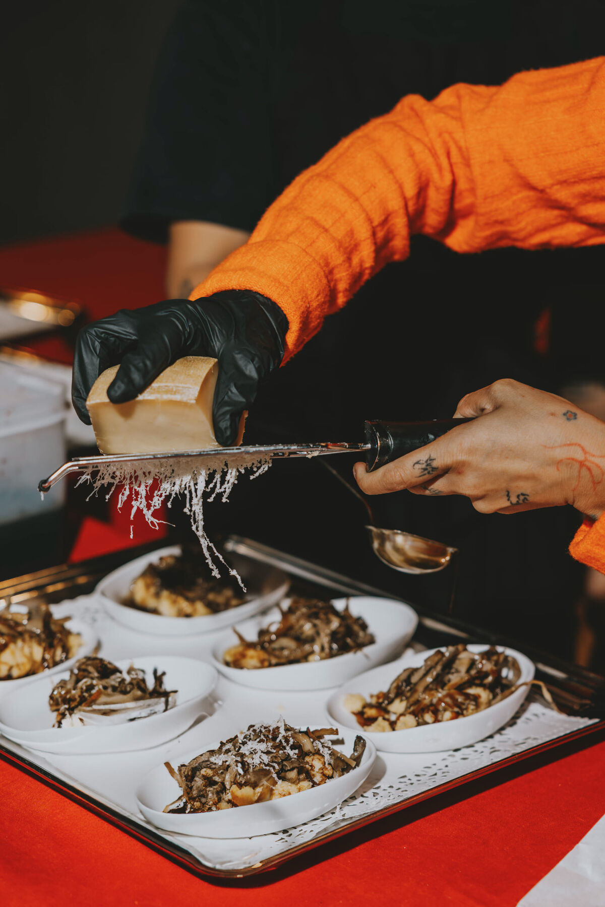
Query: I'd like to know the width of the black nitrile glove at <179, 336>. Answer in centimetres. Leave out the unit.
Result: 9.1
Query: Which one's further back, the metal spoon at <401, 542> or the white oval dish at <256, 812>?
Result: metal spoon
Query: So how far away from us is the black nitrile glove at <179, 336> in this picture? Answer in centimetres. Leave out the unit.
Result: 75.4
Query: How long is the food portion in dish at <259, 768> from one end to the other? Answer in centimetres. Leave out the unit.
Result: 12.7
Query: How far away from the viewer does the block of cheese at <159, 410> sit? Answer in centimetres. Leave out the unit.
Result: 73.9
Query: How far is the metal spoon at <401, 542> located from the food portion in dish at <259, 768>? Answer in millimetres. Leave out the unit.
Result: 221
